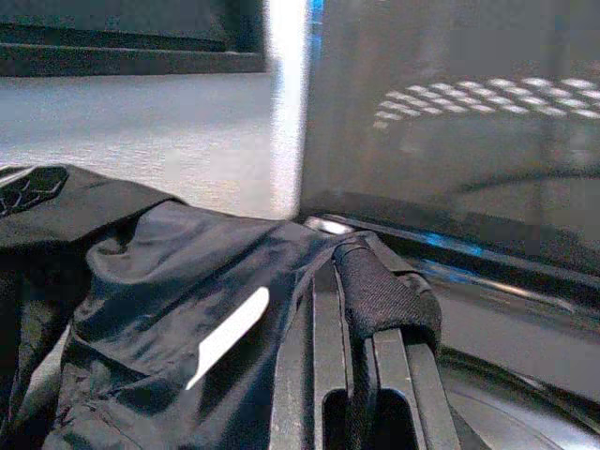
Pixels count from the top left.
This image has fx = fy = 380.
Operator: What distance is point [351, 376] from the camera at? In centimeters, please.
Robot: Roughly 7.1 cm.
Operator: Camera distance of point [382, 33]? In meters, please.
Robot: Roughly 0.312 m.
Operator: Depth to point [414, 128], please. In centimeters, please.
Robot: Roughly 32.1 cm.
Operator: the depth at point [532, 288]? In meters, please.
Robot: Roughly 0.286 m.
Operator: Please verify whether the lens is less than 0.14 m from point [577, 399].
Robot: Nope.
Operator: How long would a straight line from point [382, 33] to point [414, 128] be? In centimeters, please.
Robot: Roughly 8.3 cm.
